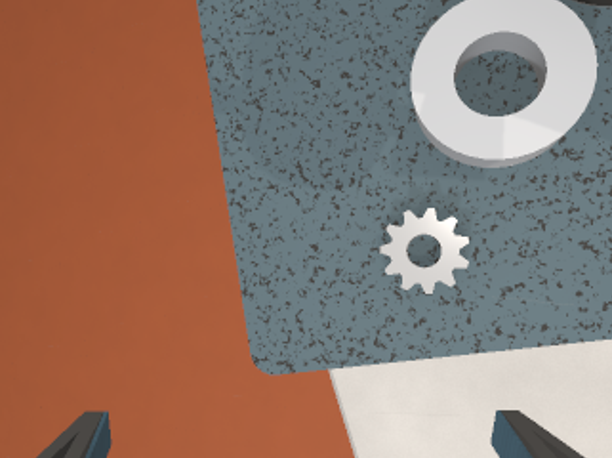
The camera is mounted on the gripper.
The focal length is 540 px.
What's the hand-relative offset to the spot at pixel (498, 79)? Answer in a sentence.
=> Reaching the spot at pixel (498, 79) means the fingers travel 91 millimetres to the right, 57 millimetres up and 141 millimetres forward.
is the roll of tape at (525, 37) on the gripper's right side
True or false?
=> true
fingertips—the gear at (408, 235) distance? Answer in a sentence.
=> The separation between the fingertips and the gear at (408, 235) measures 133 millimetres.
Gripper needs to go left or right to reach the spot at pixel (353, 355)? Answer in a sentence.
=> To bring the tool in line with the spot at pixel (353, 355), nudge it right.
